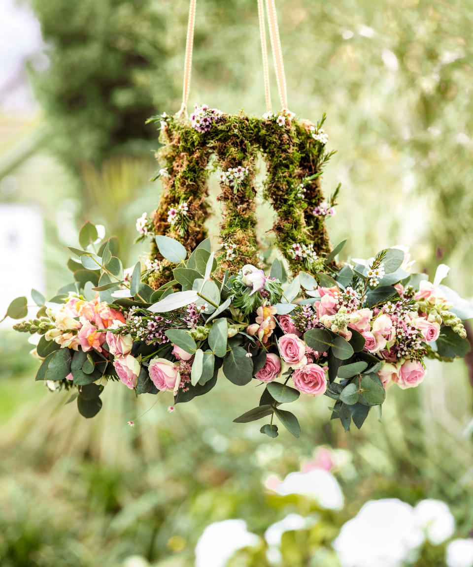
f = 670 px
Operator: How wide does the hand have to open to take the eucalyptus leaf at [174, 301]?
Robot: 22 millimetres
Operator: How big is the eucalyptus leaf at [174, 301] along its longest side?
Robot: 69 millimetres
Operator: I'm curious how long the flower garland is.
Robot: 668 millimetres
